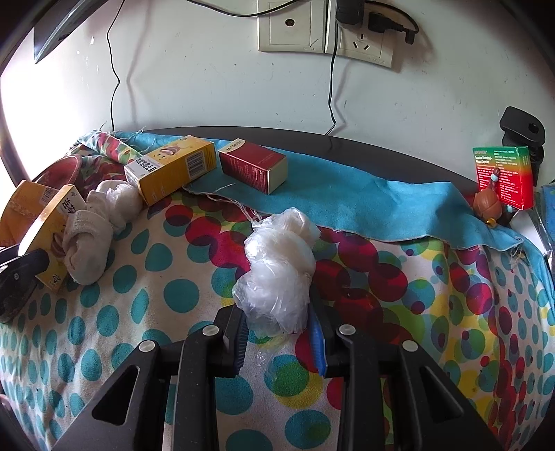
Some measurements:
Given pixel (412, 205) and pixel (352, 282), the farther one from the lens is pixel (412, 205).
Pixel (206, 280) has a depth from the camera of 0.134 meters.
Of the pair pixel (254, 356) and pixel (402, 150), the one farther out is pixel (402, 150).
